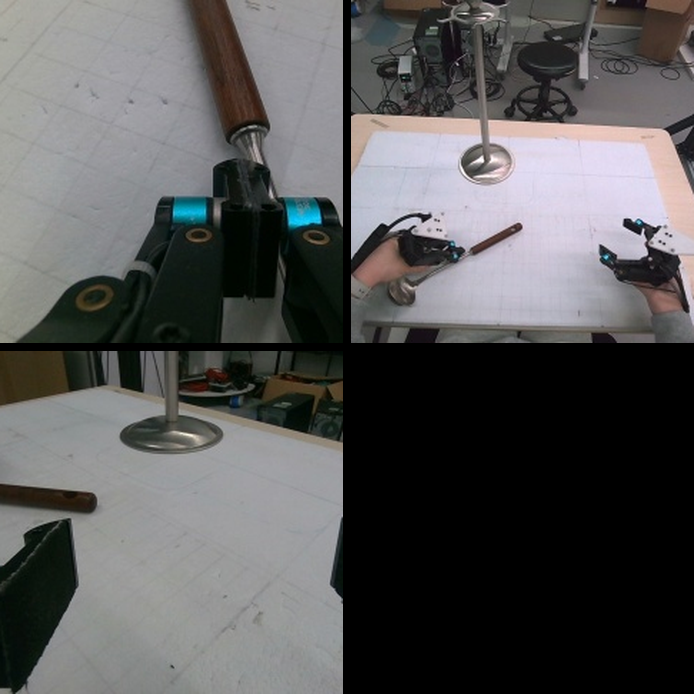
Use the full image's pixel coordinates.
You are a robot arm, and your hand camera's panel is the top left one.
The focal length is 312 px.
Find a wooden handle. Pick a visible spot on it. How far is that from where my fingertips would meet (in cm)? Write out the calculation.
Where the fingertips would meet: at (235, 191), depth ≈ 11.4 cm
Wooden handle: at (227, 64), depth ≈ 12.2 cm
Ahead = object depth - fingertip depth = 12.2 - 11.4 = 0.8 cm
Right of the fingertips ≈ -0.2 cm
Down from the fingertips ≈ -4.9 cm
Straight-line distance = √(ahead² + right² + down²) = √(0.8² + (-0.2)² + (-4.9)²) = 5.0 cm
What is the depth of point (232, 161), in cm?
9.6
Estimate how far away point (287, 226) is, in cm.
7.6
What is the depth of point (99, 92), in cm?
13.3
